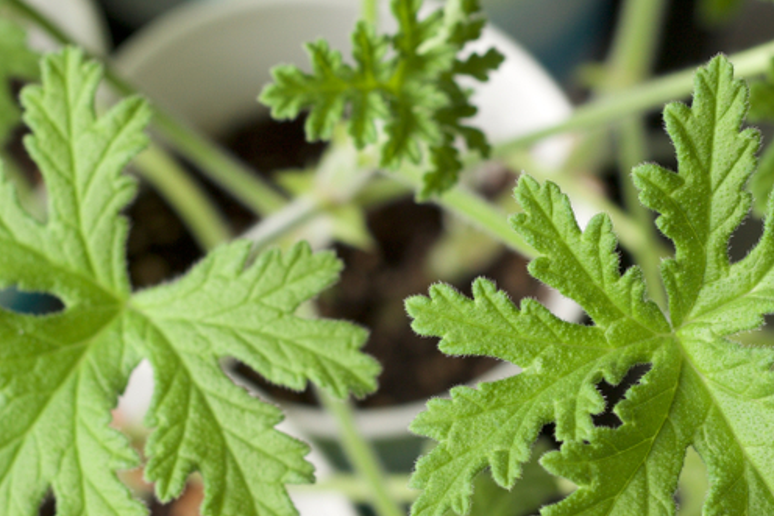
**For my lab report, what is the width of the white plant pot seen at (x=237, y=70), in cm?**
about 8.5 cm

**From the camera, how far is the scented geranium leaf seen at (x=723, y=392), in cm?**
about 23.8 cm

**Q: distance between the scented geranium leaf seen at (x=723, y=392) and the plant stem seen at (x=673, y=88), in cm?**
about 5.9 cm

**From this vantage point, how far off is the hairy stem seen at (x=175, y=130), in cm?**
about 28.0 cm

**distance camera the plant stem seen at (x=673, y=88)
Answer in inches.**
about 11.1 in

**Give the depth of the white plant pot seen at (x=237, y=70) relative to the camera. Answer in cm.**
about 37.3 cm

